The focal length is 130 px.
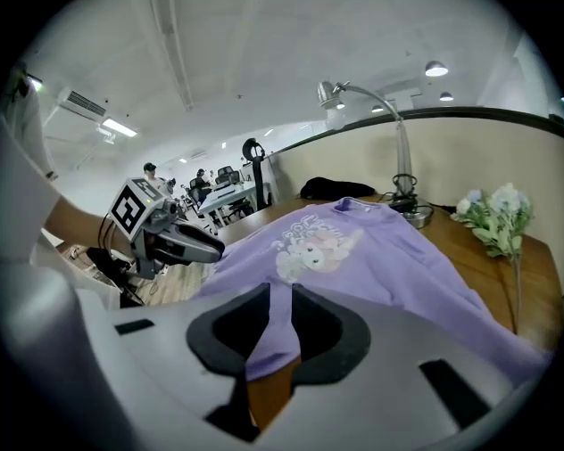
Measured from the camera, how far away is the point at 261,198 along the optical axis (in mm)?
950

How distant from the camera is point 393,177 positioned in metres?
0.270

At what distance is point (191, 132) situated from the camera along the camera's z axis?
9.957 feet

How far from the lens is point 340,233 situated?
0.308m

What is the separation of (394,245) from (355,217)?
5.65 inches

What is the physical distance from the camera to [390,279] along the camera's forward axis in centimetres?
15.8

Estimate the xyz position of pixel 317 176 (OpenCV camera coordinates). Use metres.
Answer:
(0.201, -0.282, 0.724)

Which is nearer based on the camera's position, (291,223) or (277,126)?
(291,223)

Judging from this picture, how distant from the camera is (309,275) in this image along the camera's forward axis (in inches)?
9.46

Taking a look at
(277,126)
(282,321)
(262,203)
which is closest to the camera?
(282,321)

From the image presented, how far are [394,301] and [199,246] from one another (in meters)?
0.291

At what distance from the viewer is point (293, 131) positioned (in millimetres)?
4529

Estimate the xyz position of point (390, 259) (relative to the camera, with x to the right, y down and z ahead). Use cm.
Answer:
(17.4, 5.7, 18.0)

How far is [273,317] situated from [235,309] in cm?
14.8

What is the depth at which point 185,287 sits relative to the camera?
1450 mm

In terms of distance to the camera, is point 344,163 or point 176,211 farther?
point 344,163

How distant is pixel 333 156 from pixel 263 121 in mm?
4498

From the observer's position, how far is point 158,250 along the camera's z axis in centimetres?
16.4

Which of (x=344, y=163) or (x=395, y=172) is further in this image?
(x=344, y=163)

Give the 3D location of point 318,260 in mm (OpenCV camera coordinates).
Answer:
(74, 73, 267)

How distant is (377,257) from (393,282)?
0.055 metres

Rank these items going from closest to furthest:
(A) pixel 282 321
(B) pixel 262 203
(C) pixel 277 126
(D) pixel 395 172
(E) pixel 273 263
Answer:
1. (A) pixel 282 321
2. (E) pixel 273 263
3. (D) pixel 395 172
4. (B) pixel 262 203
5. (C) pixel 277 126

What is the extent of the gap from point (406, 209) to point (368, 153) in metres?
0.282
